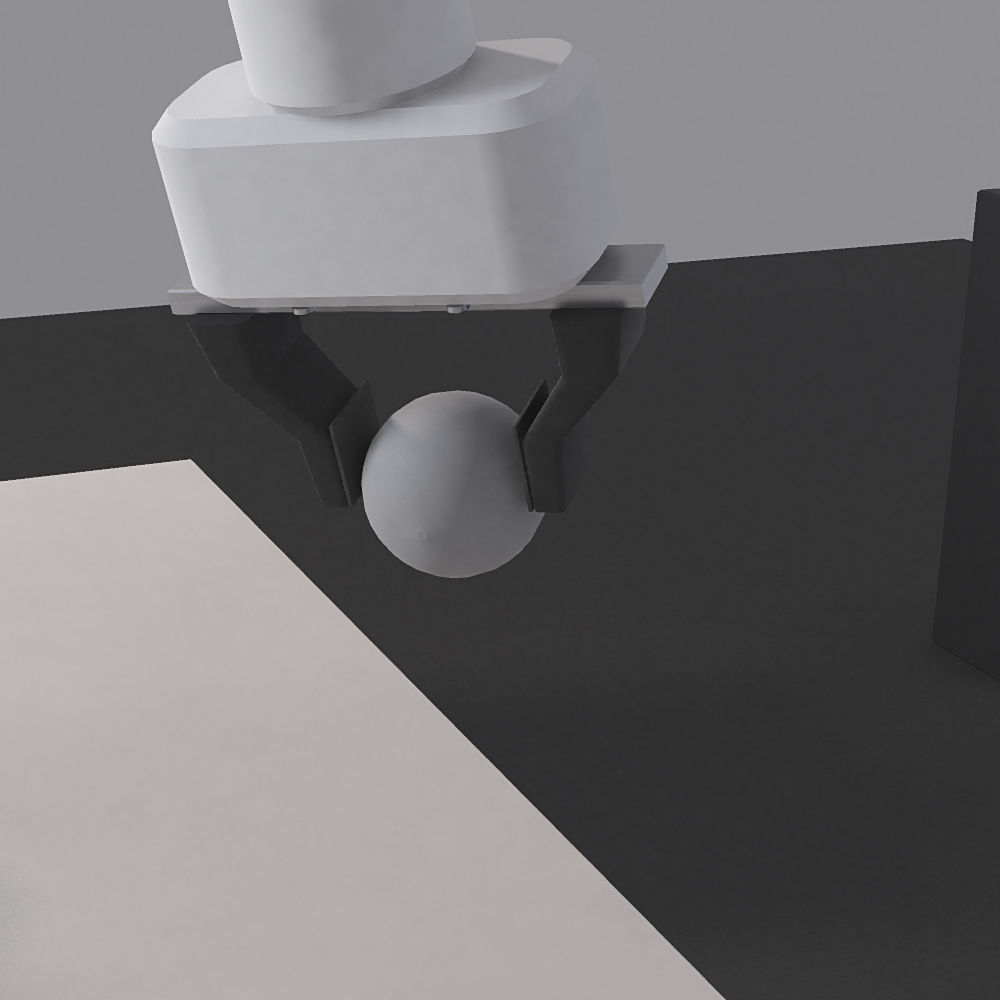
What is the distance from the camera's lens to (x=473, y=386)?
14.835 ft

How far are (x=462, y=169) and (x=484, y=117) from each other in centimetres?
1.1

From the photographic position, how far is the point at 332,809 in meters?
0.676

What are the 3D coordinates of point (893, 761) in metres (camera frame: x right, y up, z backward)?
(0.555, -0.369, -2.746)

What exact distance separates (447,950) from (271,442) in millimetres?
3534

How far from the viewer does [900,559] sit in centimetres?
350.6

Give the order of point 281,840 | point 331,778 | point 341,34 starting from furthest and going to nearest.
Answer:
point 331,778 → point 281,840 → point 341,34

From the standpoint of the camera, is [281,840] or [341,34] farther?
[281,840]

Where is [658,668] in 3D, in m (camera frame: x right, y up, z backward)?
(0.247, -0.263, -3.032)

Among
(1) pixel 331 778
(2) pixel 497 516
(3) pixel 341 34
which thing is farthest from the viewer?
(1) pixel 331 778

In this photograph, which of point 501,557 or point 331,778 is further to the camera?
point 331,778

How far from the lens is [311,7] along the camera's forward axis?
355 mm

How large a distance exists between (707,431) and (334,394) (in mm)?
3824

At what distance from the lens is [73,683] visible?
77.0cm

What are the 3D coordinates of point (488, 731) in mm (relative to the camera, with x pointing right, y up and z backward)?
(-17, -334, -2811)

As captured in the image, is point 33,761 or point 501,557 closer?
point 501,557

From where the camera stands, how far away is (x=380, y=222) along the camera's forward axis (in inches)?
14.79

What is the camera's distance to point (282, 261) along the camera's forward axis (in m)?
0.388

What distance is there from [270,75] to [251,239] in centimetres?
3.5

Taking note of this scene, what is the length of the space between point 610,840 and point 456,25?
2.218m

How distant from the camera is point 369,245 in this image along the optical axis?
37.9 cm

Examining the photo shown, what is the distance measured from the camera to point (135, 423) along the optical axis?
13.763 feet
